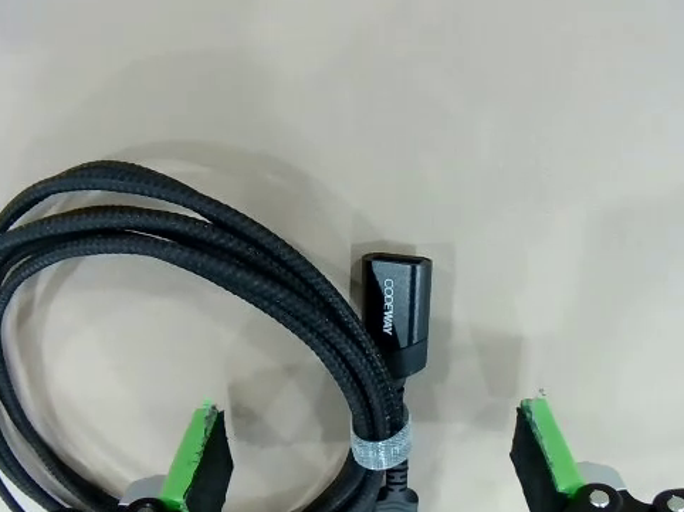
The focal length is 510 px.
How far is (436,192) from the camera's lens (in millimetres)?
131

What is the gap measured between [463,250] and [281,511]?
0.110m

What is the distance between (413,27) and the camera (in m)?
0.118

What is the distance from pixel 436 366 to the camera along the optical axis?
0.146 meters

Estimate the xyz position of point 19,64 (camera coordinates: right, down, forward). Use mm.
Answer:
(-92, -55, 120)

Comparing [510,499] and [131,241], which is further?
[510,499]

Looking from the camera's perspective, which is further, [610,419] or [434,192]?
[610,419]

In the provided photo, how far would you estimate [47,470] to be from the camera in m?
0.157

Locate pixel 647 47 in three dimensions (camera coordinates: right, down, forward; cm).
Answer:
(8.4, -5.9, 11.7)

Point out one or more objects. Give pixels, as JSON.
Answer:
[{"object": "small grey band", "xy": [381, 446]}]

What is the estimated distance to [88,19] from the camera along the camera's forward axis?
0.117 meters

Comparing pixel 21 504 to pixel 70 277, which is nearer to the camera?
pixel 70 277

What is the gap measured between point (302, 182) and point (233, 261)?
0.029m

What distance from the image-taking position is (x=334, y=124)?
12.6 centimetres

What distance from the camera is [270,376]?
14.8 cm

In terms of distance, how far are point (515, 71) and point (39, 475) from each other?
21.3 cm

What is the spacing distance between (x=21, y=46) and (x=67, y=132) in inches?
1.22

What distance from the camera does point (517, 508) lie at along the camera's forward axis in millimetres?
165
